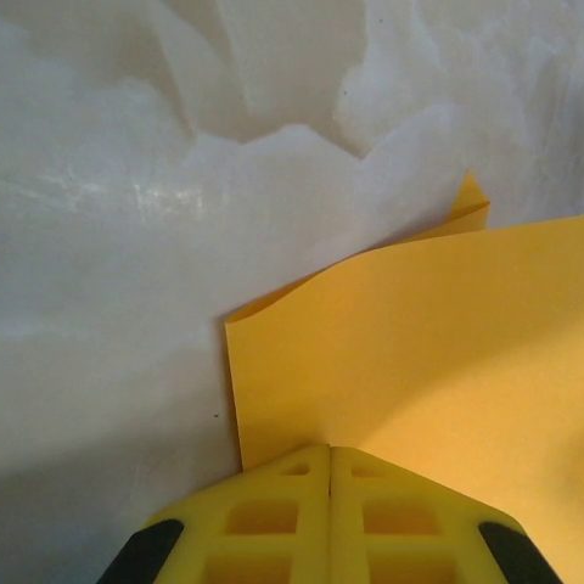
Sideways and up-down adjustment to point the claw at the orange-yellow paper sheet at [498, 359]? 0.033 m right, then 0.019 m up
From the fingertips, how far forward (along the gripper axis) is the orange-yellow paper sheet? ~0.010 m
